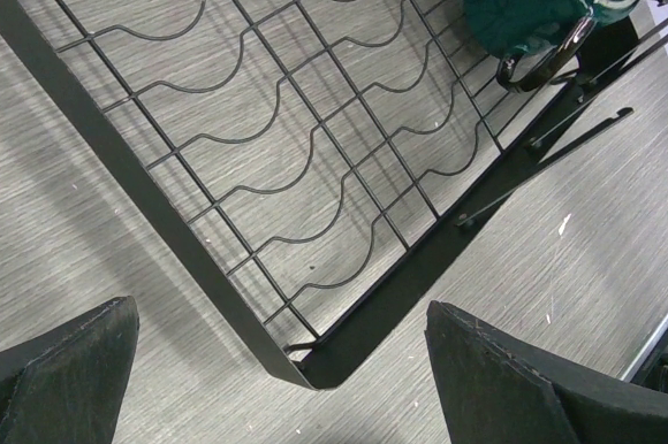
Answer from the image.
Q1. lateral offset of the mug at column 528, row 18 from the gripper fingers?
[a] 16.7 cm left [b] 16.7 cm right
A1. [b]

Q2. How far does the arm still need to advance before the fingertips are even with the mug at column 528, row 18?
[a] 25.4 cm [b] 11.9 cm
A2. [a]

